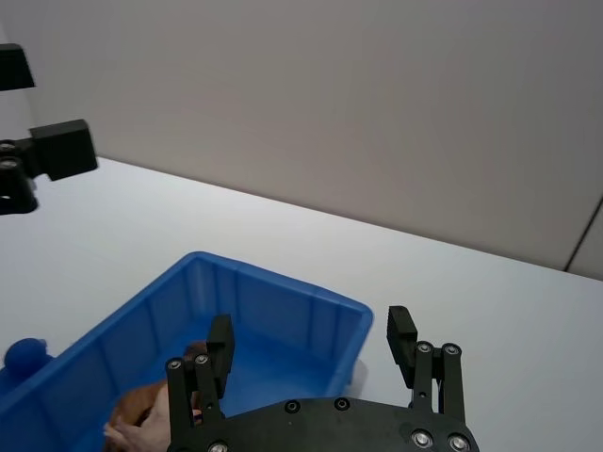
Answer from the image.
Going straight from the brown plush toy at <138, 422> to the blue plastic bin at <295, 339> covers 14.2 centimeters.
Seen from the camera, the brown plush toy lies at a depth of 25.5 centimeters.
